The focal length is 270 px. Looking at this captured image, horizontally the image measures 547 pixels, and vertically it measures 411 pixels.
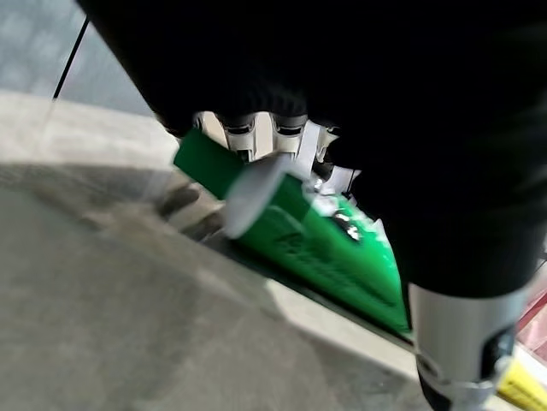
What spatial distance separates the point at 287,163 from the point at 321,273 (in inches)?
2.07

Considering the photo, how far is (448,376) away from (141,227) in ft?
0.375

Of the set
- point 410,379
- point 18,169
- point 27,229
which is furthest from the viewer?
point 410,379

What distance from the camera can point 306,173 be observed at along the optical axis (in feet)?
0.370

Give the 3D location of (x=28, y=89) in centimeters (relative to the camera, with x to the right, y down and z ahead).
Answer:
(-38.2, -20.2, 40.6)

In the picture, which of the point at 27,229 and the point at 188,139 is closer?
the point at 27,229

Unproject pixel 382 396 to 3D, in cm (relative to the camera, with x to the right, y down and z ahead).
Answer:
(4.1, 6.9, 10.5)

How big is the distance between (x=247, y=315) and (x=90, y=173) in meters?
0.087

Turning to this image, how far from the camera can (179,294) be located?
0.078m

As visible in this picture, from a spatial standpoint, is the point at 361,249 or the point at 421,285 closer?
the point at 421,285

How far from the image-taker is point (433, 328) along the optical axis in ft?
0.253

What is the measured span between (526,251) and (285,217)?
0.075 m

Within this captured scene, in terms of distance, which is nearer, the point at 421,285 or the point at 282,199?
the point at 421,285

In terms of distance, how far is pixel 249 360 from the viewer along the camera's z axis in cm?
8.3

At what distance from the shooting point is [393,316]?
13.3cm

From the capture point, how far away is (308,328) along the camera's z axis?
107mm

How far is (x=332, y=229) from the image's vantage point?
11.9cm

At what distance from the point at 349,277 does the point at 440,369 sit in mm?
49

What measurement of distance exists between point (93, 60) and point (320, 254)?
49.2 cm

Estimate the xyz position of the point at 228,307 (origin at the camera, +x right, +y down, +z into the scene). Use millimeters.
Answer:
(-18, 31, 95)

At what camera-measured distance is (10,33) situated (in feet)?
1.243

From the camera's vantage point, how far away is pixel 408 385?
115 mm

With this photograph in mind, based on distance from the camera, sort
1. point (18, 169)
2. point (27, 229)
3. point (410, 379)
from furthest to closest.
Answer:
point (410, 379), point (18, 169), point (27, 229)
